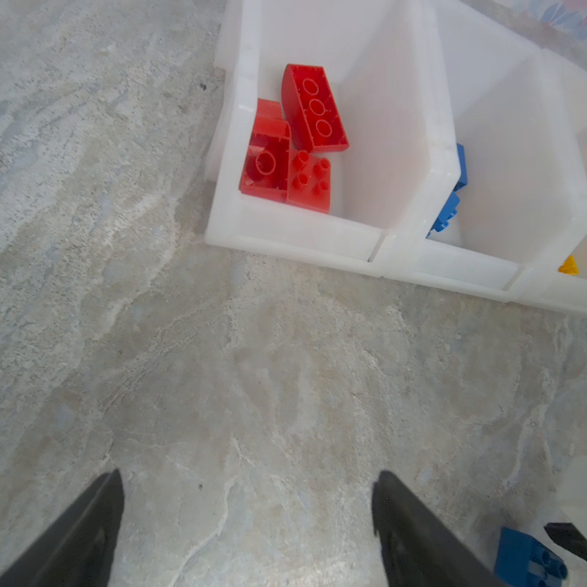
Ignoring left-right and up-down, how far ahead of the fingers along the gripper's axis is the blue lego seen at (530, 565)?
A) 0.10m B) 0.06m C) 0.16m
B)
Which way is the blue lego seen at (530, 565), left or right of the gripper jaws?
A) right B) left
A)
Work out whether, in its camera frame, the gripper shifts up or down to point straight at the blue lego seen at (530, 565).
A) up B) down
B)
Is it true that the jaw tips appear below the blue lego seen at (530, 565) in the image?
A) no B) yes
A)
